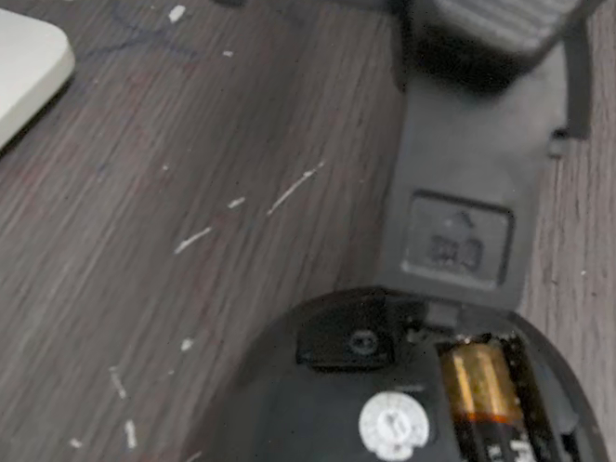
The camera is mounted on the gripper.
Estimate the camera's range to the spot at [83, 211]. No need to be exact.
6 inches.
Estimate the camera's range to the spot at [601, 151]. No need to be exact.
6 inches.
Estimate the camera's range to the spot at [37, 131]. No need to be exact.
7 inches.
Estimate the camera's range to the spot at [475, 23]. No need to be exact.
3 inches.
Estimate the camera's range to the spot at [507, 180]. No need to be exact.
3 inches.
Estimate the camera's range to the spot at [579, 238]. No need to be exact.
6 inches.
